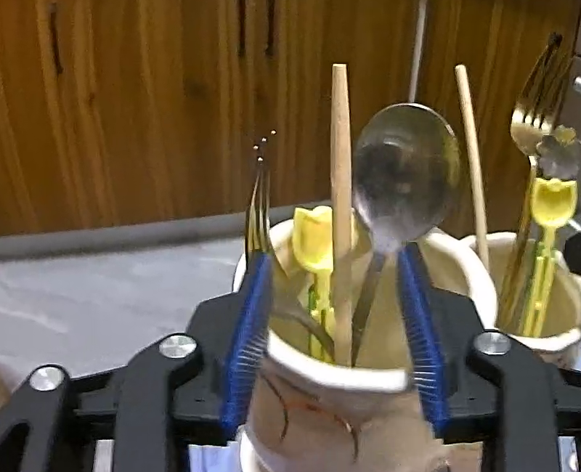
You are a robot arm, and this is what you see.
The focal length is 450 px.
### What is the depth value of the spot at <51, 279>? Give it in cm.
It's about 103.3 cm away.

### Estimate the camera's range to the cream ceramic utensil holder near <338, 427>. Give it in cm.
About 12.6 cm from the camera.

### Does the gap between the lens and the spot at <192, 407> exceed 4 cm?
yes

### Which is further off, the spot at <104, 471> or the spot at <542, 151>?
The spot at <104, 471>, it's more distant.

